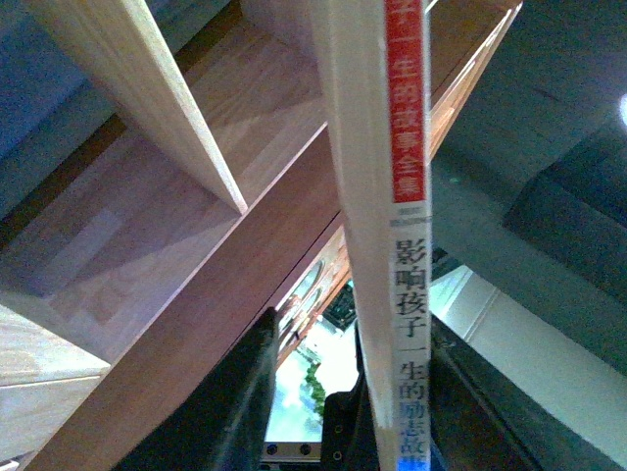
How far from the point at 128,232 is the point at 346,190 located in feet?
2.15

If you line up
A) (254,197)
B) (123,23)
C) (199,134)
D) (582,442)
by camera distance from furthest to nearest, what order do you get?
1. (254,197)
2. (199,134)
3. (123,23)
4. (582,442)

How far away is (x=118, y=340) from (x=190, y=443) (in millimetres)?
611

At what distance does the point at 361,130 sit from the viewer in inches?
2.64

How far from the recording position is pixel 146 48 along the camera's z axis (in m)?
0.33

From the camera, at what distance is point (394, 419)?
0.277 feet

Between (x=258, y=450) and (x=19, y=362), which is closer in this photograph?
(x=258, y=450)

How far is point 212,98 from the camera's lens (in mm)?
706

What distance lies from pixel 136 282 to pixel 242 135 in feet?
0.98

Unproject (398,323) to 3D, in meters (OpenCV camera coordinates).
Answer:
(0.016, 0.016, 0.076)

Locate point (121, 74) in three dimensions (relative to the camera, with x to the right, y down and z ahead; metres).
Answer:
(-0.214, -0.187, 0.435)

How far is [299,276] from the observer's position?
0.75 metres

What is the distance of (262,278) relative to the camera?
73.6 cm

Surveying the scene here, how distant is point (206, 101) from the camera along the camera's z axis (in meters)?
0.70

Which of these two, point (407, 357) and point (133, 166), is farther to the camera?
point (133, 166)

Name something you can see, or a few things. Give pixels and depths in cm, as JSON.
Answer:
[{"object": "thin paperback book", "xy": [393, 197], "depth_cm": 6.8}]

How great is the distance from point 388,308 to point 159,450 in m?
0.04

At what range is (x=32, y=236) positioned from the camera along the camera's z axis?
0.65m
